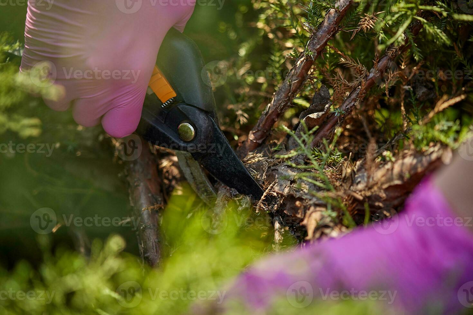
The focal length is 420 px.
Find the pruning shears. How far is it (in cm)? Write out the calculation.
Location: (190, 113)
Edges: (159, 50), (254, 197)
Size in the image = √((254 - 159)² + (197 - 50)²) = 175 px
Actual size ≈ 10.2 cm
Depth = focal length · actual size / size in the image = 420 · 10.2 / 175 = 24.5 cm
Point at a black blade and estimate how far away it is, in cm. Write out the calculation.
Location: (227, 164)
Edges: (207, 141), (257, 198)
Size in the image = √((257 - 207)² + (198 - 141)²) = 76 px
Actual size ≈ 4.5 cm
Depth = focal length · actual size / size in the image = 420 · 4.5 / 76 = 24.9 cm
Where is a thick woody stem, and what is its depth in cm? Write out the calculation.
Location: (146, 203)
Edges: (141, 139), (151, 265)
Size in the image = √((151 - 141)² + (265 - 139)²) = 126 px
Actual size ≈ 8.5 cm
Depth = focal length · actual size / size in the image = 420 · 8.5 / 126 = 28.3 cm
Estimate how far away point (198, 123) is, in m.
0.242
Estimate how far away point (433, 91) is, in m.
0.262
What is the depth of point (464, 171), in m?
0.189
